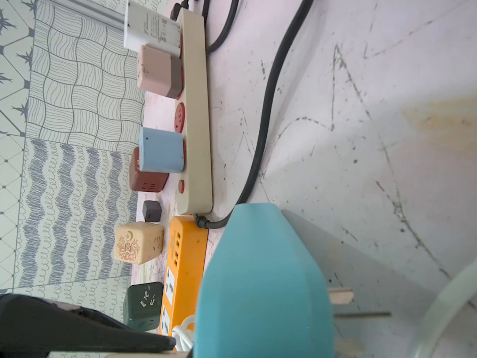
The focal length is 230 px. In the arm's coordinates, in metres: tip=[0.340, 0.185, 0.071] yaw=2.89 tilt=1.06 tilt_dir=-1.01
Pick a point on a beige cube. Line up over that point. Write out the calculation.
Beige cube: at (138, 245)
Spot straight below the gripper: (343, 307)
Offset right in the image ≈ -0.356 m
Offset up in the image ≈ 0.027 m
Image right, in the arm's axes = (cos(yaw), sin(yaw)) = (cos(2.89), sin(2.89)) = (-0.969, 0.249)
Image up, in the arm's axes = (-sin(yaw), cos(yaw)) = (-0.249, -0.969)
Move = offset right × image right + offset up × image up = -0.356 × (-0.969, 0.249) + 0.027 × (-0.249, -0.969) = (0.338, -0.115) m
Goal = tip + move = (0.340, 0.185) + (0.338, -0.115) = (0.678, 0.070) m
Length of the move = √(0.338² + (-0.115)²) = 0.357 m
Lined up before the move (within 0.02 m)? 0.357 ≥ 0.02, so no
